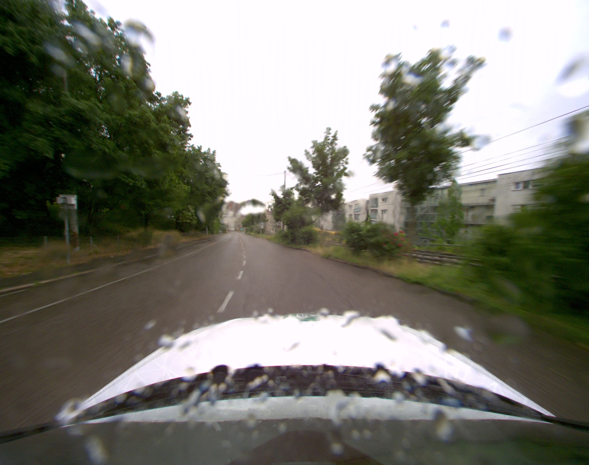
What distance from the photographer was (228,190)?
37156 millimetres

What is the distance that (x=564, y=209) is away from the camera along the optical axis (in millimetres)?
3041

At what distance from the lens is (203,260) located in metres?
12.1

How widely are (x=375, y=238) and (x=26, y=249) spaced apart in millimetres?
16284

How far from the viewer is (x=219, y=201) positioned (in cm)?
4267

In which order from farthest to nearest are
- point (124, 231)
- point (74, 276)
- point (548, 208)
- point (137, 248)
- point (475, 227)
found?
point (124, 231), point (137, 248), point (74, 276), point (475, 227), point (548, 208)

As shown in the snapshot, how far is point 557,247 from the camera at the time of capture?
10.2 ft

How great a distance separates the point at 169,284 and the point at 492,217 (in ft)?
28.2

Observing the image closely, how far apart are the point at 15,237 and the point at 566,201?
21.2 m

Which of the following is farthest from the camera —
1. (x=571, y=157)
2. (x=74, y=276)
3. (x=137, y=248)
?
(x=137, y=248)

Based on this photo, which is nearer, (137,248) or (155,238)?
(137,248)

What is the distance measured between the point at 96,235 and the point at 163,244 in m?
5.77

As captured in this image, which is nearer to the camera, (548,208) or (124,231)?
(548,208)

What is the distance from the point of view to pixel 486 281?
487 cm

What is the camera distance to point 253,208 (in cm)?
6114

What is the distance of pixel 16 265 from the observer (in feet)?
26.8

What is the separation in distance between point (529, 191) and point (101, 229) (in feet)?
80.8

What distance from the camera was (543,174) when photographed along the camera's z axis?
2.95 metres

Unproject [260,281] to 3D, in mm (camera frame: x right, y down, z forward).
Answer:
(-1170, 1554, 6839)

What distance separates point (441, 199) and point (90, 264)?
46.3 meters

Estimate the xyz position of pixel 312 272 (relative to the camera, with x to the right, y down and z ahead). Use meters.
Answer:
(0.51, 1.52, 8.23)

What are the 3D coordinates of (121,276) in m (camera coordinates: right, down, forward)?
(-6.65, 1.69, 8.26)

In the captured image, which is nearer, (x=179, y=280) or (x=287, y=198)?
(x=179, y=280)
